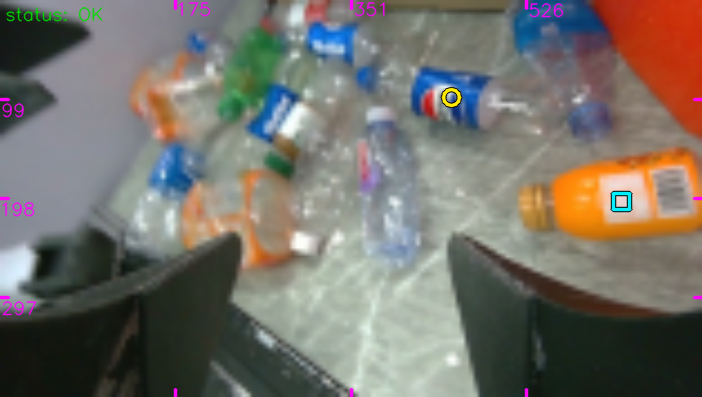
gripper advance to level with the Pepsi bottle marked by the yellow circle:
8.7 inches.
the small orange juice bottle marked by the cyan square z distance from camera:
10.0 inches.
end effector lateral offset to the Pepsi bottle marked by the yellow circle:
Right by 3.8 inches.
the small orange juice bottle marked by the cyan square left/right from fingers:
Right by 7.7 inches.
